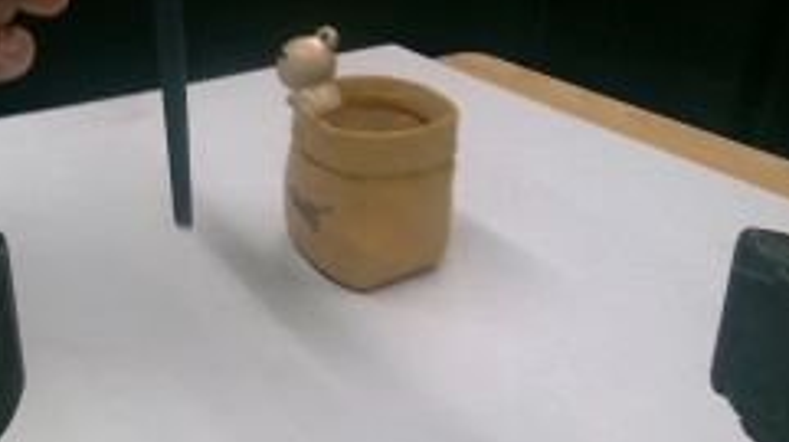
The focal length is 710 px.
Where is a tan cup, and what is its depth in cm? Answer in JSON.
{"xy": [371, 158], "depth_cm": 28.9}
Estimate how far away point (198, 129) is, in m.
0.495
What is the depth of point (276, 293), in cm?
32.2
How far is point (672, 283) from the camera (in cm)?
32.3
